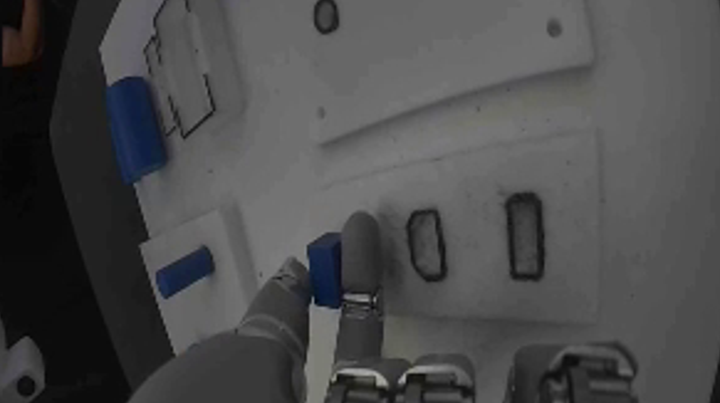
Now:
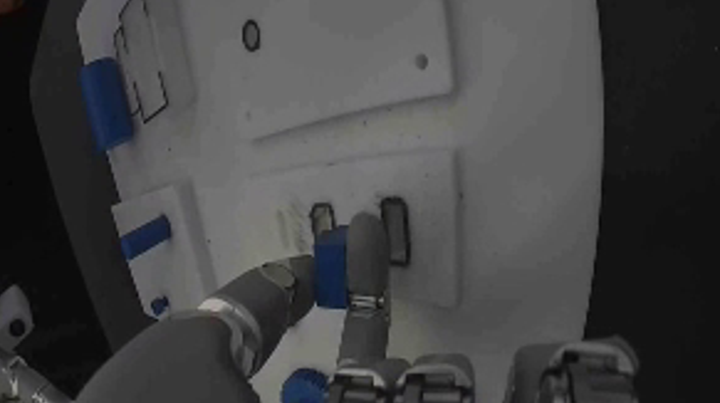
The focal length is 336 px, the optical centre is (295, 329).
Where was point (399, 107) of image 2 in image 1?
[520, 87]
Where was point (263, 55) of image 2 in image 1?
[342, 37]
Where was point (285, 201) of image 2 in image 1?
[373, 212]
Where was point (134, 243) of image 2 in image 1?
[170, 280]
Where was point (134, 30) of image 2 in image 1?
[172, 35]
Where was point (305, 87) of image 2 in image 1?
[402, 67]
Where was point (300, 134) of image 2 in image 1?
[390, 130]
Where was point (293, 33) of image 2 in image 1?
[383, 4]
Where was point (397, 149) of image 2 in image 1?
[519, 138]
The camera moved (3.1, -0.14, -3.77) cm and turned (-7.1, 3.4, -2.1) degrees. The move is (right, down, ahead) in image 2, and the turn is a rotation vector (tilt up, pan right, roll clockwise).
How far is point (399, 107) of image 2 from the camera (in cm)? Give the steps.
Match in image 1: (520, 87)
Lens distortion: too large to triangulate
Estimated depth: about 11.9 cm
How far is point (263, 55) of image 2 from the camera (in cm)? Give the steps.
Match in image 1: (342, 37)
Lens distortion: too large to triangulate
Estimated depth: about 13.8 cm
